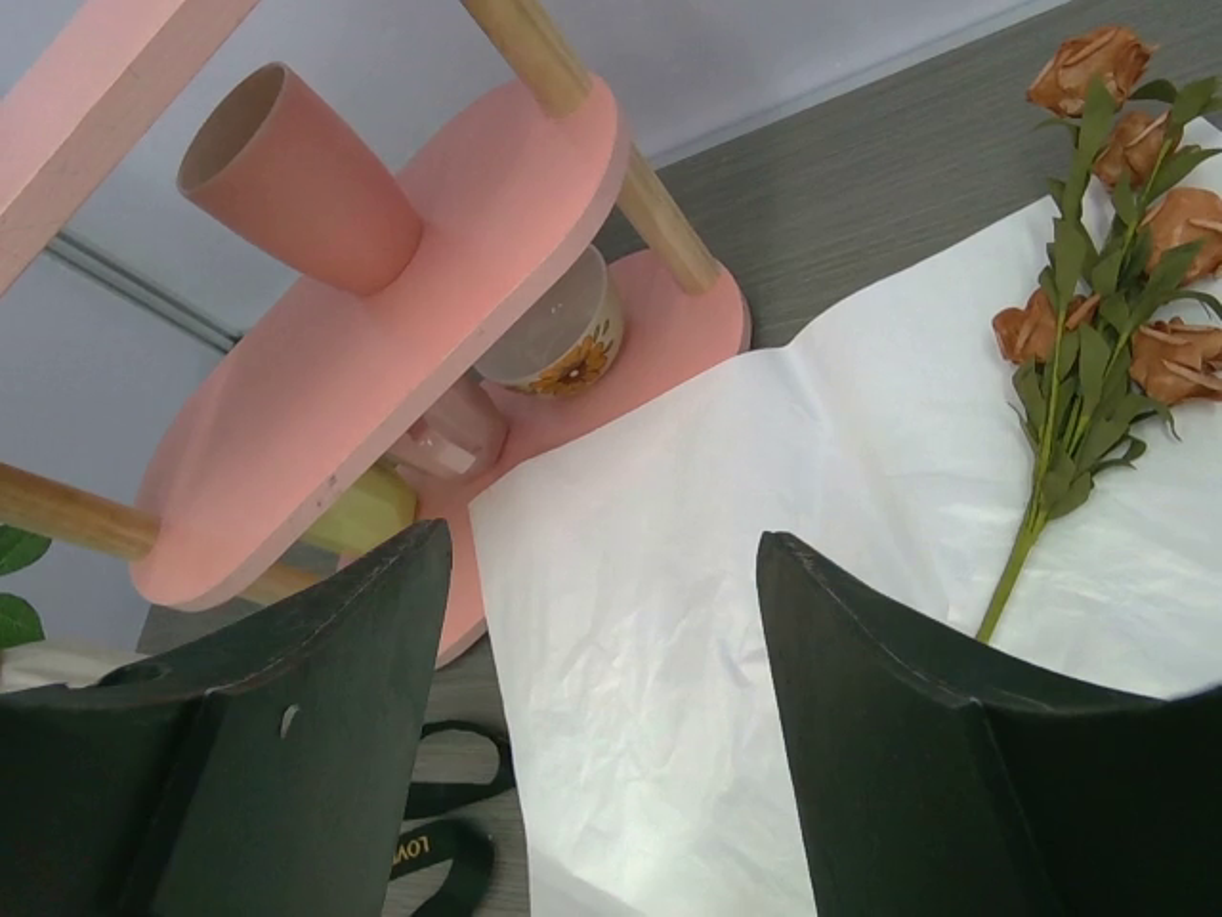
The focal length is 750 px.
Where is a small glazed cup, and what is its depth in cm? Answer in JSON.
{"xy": [277, 167], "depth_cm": 34.2}
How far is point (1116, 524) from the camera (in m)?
0.35
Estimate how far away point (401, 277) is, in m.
0.41
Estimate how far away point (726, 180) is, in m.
0.59
